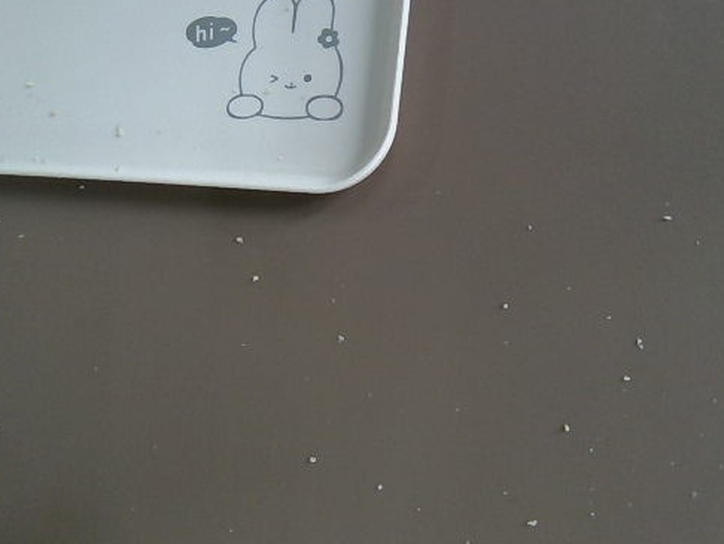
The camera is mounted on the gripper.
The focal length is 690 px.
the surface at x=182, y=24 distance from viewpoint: 0.347 meters.
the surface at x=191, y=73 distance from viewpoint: 0.343 meters.
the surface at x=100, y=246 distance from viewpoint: 0.354 meters.
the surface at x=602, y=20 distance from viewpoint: 0.287 meters.
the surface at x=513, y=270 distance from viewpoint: 0.292 meters.
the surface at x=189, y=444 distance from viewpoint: 0.332 meters.
